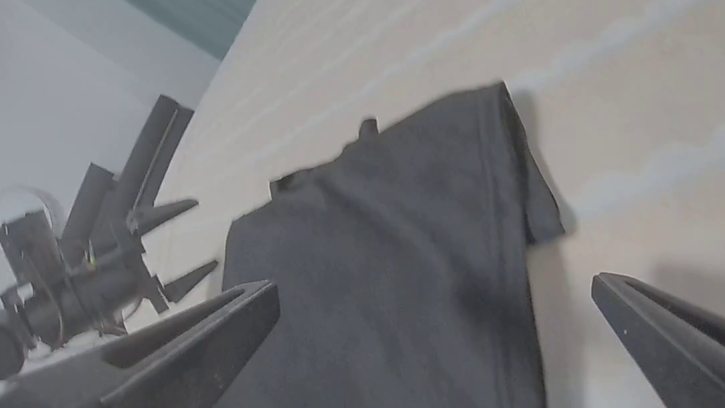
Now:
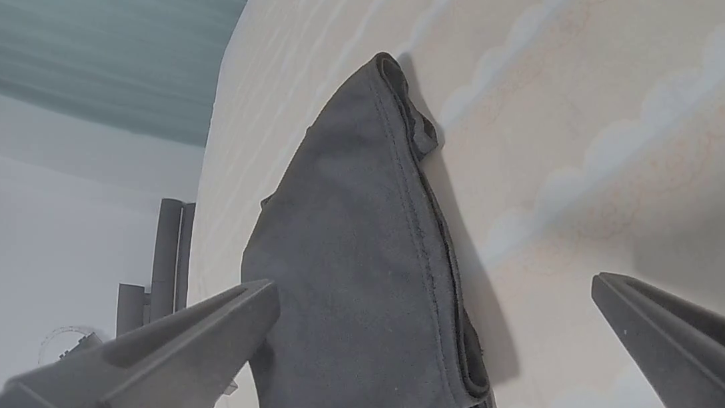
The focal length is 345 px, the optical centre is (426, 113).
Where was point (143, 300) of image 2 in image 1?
[108, 185]
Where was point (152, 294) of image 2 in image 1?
[119, 182]
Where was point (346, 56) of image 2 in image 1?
[440, 45]
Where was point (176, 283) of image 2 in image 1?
[146, 182]
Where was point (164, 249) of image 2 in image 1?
[147, 143]
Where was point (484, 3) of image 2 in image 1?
[680, 74]
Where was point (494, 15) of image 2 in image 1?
[693, 97]
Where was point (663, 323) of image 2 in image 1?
on the gripper
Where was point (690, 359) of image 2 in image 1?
on the gripper
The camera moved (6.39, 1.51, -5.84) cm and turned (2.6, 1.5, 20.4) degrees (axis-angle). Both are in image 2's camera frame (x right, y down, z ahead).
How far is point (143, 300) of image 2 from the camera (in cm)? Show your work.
Match in image 1: (108, 185)
Lens distortion: too large to triangulate
Depth ~ 163.7 cm
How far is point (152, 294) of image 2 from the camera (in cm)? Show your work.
Match in image 1: (119, 182)
Lens distortion: too large to triangulate
Depth ~ 168.1 cm
